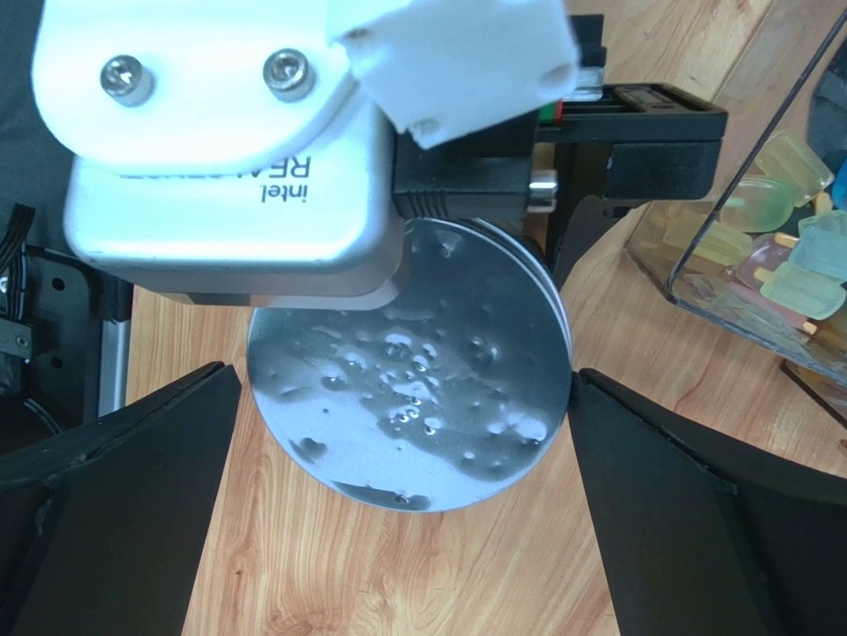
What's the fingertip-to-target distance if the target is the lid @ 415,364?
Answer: 0.009 m.
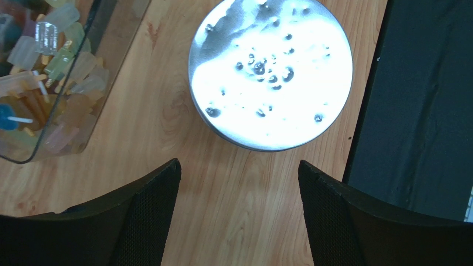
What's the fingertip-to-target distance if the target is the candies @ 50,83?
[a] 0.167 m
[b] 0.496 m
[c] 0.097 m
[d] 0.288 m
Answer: [a] 0.167 m
